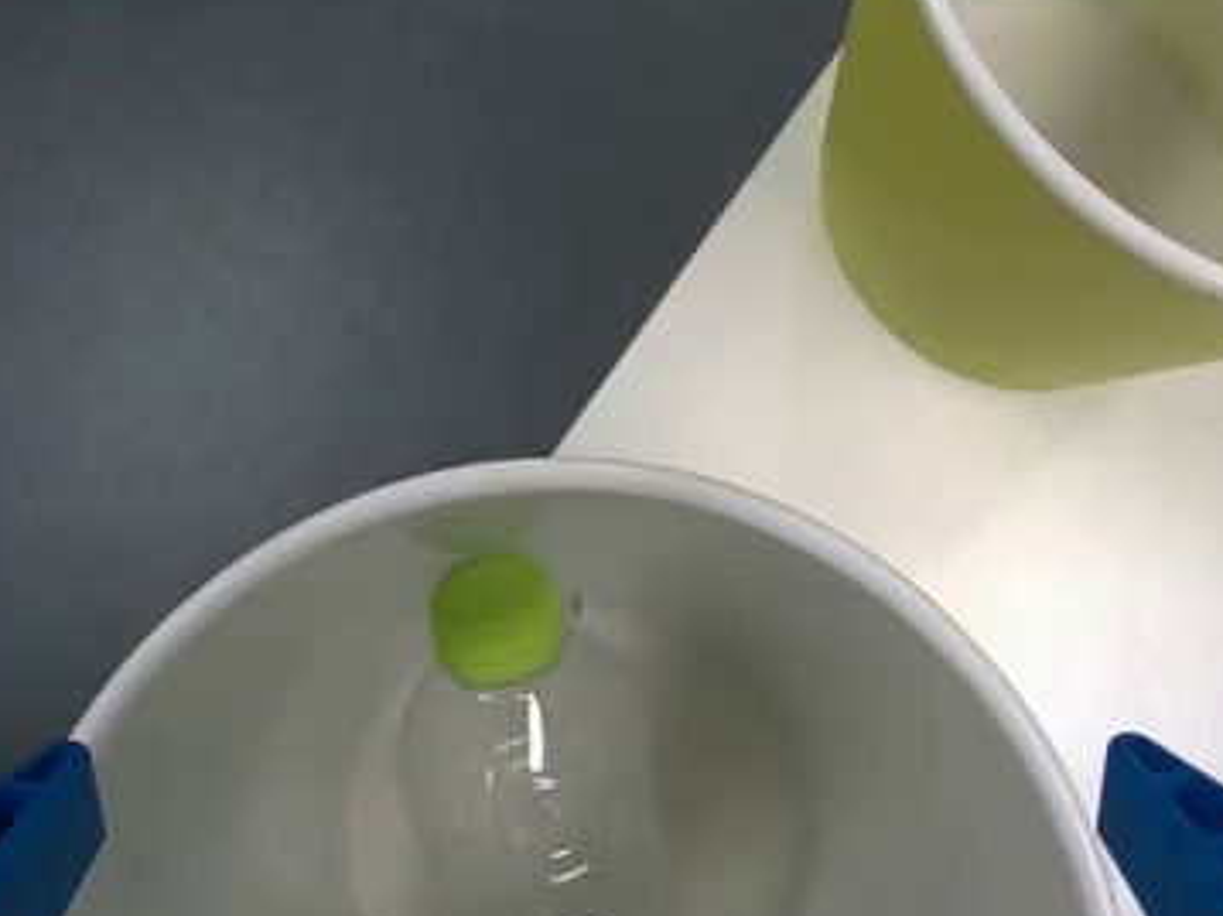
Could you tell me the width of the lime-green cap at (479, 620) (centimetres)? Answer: Probably around 3.0 centimetres.
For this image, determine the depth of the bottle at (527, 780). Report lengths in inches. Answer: It's 18.0 inches away.
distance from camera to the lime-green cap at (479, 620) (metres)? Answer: 0.309 metres.
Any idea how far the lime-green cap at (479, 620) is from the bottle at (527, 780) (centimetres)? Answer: Somewhere around 16.9 centimetres.
